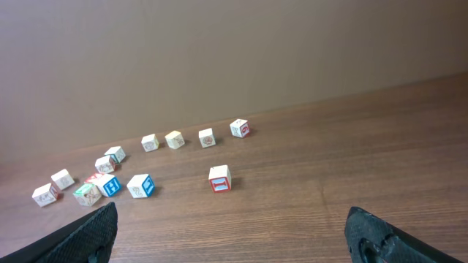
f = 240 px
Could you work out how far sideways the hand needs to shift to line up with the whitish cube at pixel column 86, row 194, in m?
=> left by 0.267 m
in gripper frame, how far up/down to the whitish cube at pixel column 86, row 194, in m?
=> down by 0.214 m
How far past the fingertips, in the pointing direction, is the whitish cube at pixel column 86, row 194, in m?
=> 0.269 m
